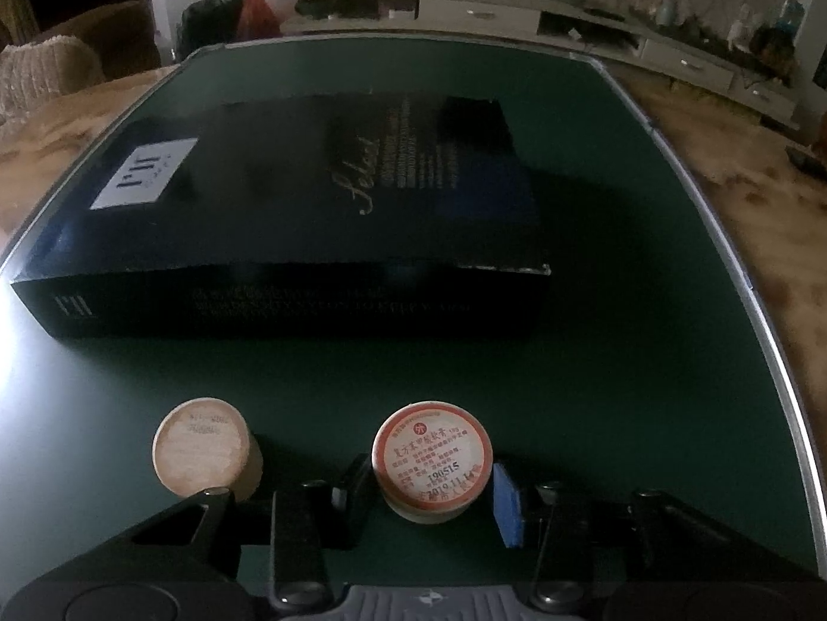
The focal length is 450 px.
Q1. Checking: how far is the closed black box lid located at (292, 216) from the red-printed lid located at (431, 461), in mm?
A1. Best guess: 117 millimetres.

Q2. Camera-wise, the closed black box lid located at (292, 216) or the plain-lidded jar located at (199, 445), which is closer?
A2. The plain-lidded jar is closer.

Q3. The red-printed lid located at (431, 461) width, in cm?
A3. Around 3.8 centimetres across.

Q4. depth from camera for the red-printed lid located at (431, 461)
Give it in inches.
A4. That's 5.3 inches.

